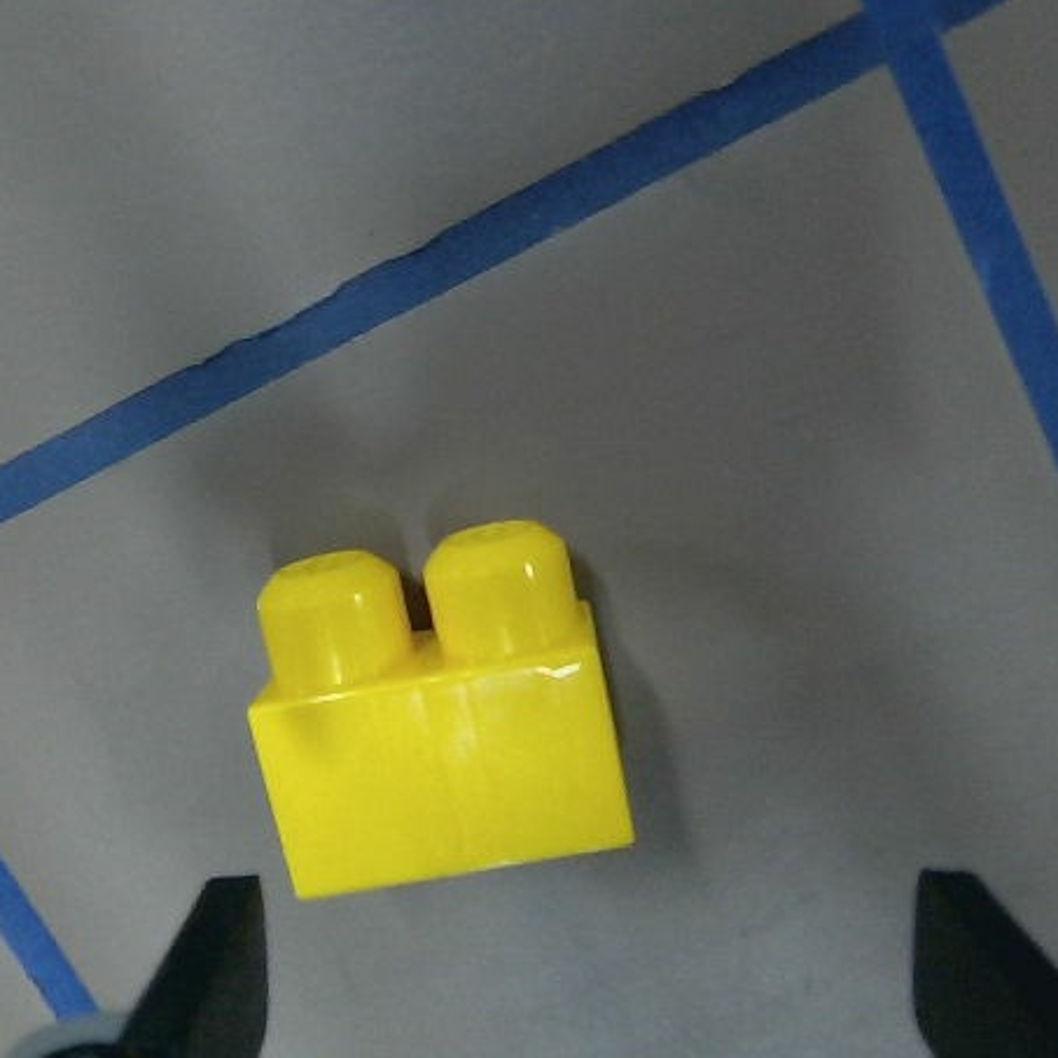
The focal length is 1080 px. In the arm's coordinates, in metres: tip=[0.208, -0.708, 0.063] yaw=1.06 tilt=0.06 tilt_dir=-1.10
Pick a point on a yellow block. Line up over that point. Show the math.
Yellow block: pixel (440, 753)
Going straight down, the gripper lands at: (589, 814)
Error right in the picture ~ -0.026 m
Error up in the picture ~ 0.011 m
Picture right, in the arm's axes = (cos(yaw), sin(yaw)) = (cos(1.06), sin(1.06)) = (0.489, 0.872)
Picture up, in the arm's axes = (-sin(yaw), cos(yaw)) = (-0.872, 0.489)
Move = error right * picture right + error up * picture up = -0.026 * (0.489, 0.872) + 0.011 * (-0.872, 0.489) = (-0.022, -0.017) m
Goal = tip + move = (0.208, -0.708) + (-0.022, -0.017) = (0.186, -0.725) m
Distance to move = sqrt((-0.022)**2 + (-0.017)**2) = 0.028 m
Lined up already (within 0.02 m)? 0.028 >= 0.02, so no
